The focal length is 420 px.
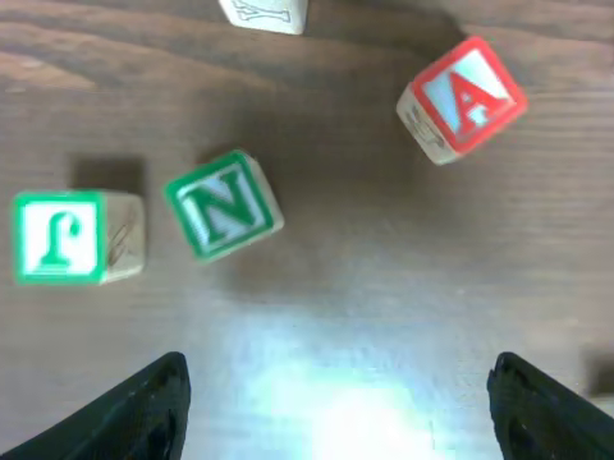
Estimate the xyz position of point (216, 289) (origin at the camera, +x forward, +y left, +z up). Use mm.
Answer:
(172, 36, -24)

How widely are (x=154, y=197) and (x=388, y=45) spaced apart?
11.3 centimetres

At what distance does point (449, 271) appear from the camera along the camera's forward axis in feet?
0.546

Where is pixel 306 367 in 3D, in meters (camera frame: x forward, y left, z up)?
(0.171, 0.000, -0.057)

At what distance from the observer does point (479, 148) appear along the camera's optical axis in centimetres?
16.4

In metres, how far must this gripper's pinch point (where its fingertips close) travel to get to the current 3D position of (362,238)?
0.081

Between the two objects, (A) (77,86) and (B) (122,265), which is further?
(A) (77,86)

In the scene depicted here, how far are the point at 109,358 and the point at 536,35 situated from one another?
0.718ft

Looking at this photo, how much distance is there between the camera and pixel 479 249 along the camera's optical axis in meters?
0.165

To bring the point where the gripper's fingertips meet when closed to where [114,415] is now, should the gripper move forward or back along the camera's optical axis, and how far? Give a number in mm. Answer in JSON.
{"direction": "back", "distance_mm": 27}

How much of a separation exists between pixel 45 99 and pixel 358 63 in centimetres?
12.8

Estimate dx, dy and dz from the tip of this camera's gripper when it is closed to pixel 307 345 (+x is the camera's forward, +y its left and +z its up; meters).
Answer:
(0.076, 0.005, -0.014)

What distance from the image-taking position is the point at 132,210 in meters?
0.162

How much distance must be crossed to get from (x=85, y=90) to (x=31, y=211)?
0.058 m

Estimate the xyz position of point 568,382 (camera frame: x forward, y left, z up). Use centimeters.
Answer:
(16.5, -10.9, -6.4)

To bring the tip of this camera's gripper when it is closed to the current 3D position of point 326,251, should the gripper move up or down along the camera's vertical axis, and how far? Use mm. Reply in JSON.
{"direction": "up", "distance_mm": 25}

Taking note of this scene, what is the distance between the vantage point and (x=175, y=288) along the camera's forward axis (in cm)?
17.3

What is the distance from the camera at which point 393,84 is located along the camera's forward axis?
0.165 meters

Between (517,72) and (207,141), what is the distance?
128 millimetres

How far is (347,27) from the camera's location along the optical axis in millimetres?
166

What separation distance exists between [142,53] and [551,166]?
172 mm

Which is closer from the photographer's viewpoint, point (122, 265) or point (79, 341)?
point (122, 265)

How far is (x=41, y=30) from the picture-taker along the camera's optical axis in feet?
0.570

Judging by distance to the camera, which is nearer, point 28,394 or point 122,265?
point 122,265

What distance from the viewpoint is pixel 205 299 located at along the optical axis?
0.566 feet
